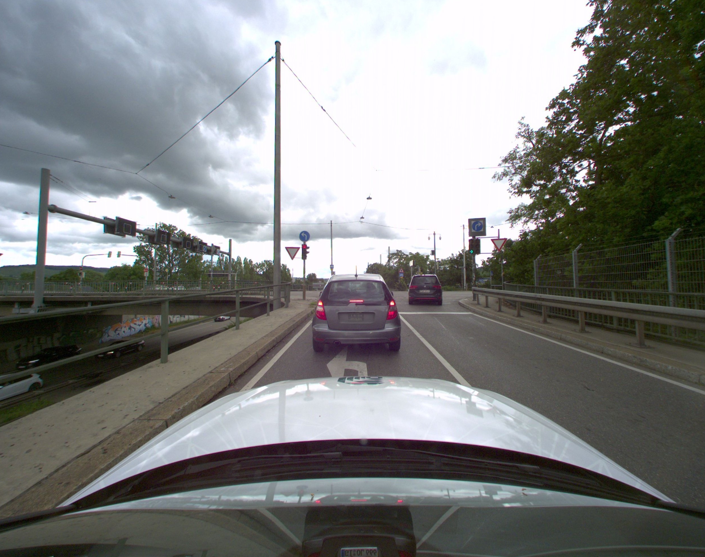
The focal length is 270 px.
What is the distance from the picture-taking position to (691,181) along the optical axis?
7493mm

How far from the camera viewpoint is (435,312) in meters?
11.1

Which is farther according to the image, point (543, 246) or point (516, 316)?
point (543, 246)

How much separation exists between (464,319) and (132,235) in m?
26.6

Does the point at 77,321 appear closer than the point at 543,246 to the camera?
No

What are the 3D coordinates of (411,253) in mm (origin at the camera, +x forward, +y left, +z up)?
(60144, -13022, 5411)

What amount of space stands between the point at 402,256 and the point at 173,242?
53.4 meters

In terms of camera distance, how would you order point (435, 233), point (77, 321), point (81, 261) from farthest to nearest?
point (81, 261)
point (77, 321)
point (435, 233)

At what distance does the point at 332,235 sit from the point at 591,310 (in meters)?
42.4

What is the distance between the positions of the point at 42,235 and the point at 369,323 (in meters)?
22.8

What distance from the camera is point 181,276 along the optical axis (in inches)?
2931

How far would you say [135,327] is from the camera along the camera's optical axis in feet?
142

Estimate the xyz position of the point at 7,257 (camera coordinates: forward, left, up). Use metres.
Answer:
(40.32, 49.72, 3.05)

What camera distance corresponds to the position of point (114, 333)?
3902 centimetres

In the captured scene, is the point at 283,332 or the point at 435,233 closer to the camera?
the point at 283,332

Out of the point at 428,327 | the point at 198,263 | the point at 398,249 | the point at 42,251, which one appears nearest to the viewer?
the point at 428,327

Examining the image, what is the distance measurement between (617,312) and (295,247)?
44.2ft

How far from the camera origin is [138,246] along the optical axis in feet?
236

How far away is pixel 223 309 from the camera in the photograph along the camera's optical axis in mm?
18525

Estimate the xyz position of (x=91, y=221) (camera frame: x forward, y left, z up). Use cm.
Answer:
(2002, 1885, 409)

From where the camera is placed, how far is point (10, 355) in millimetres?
27401

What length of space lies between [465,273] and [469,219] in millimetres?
34234

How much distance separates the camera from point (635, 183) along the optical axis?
8.37 meters
